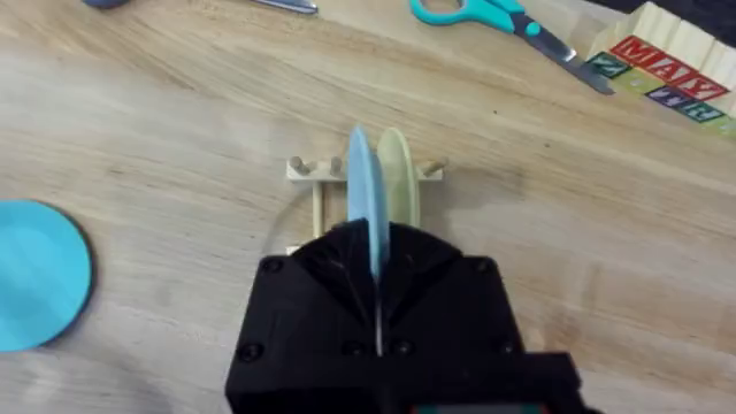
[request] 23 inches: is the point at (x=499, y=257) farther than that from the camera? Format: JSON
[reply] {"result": false}
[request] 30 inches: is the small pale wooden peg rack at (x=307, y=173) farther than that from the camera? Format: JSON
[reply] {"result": false}
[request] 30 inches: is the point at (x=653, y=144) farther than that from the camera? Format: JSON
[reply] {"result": false}
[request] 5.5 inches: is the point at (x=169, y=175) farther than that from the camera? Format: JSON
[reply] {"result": true}
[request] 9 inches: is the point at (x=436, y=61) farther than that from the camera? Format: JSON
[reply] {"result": true}
